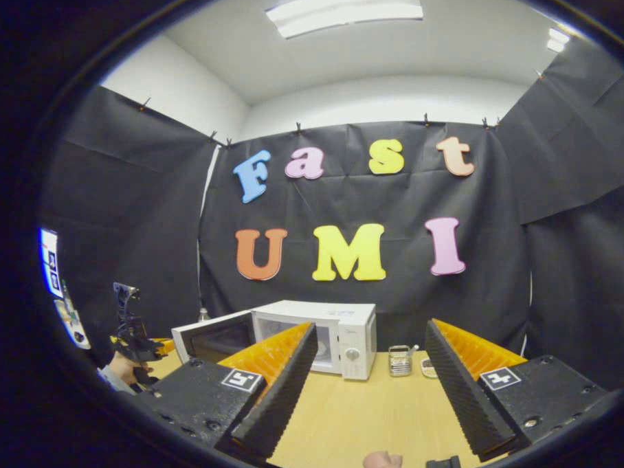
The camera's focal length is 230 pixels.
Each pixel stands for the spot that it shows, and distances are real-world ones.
Tell me the distance between the point at (228,182) and the point at (398,124). Reply in plain English. Straight-line distance, the point at (228,182) to the point at (398,124): 110.6 centimeters.
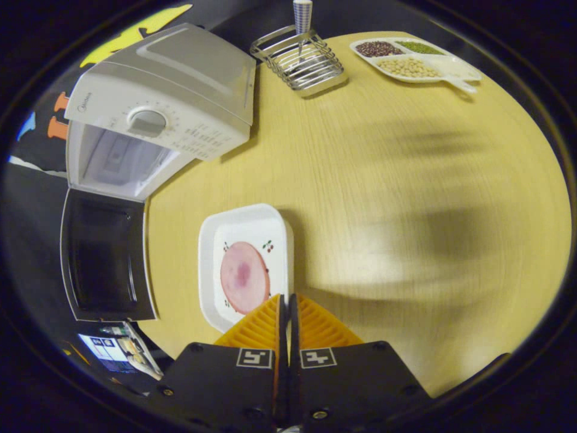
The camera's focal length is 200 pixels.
Tell me the distance between the open microwave at (154,126) and the ham slice at (243,278). Reply in plain English. Straight-line distance, the open microwave at (154,126) to the ham slice at (243,278): 19.9 centimeters.
